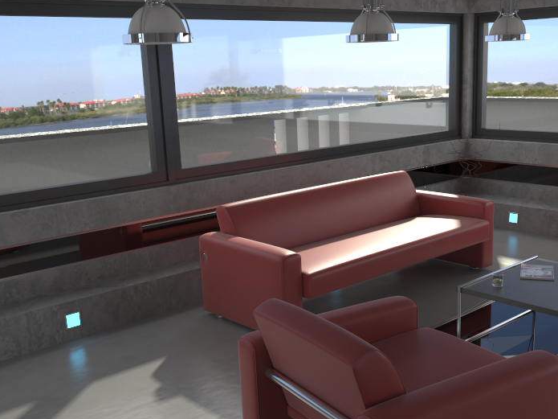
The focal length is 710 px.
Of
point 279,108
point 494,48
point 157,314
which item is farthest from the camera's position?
point 494,48

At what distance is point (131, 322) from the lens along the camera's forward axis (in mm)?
5660

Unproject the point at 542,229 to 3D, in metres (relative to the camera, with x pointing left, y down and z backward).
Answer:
(-2.92, 0.22, -7.77)

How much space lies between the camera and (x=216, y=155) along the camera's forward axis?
6.57 meters

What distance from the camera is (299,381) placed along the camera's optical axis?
10.5ft

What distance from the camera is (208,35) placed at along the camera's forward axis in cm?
637

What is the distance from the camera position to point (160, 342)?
522 centimetres

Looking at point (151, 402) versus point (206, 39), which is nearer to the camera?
point (151, 402)

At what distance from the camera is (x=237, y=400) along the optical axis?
13.9 feet

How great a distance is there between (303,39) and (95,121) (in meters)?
2.34

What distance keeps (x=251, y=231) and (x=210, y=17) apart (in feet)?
6.50

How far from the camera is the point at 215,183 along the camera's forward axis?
642cm

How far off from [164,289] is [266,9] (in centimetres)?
275

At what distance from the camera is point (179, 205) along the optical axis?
20.4 feet

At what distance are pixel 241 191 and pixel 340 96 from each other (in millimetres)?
1666

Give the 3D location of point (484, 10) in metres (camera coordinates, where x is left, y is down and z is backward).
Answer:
(-2.41, -2.33, -8.35)

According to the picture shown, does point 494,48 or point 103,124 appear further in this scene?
point 494,48

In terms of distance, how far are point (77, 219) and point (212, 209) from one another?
1.27 m

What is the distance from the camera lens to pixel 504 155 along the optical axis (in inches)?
332

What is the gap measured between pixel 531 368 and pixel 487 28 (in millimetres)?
6484

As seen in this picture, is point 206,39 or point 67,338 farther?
point 206,39

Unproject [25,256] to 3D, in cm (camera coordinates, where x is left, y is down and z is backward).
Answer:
(188, 35, -538)

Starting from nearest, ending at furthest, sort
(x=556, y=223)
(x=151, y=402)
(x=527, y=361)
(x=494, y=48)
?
1. (x=527, y=361)
2. (x=151, y=402)
3. (x=556, y=223)
4. (x=494, y=48)
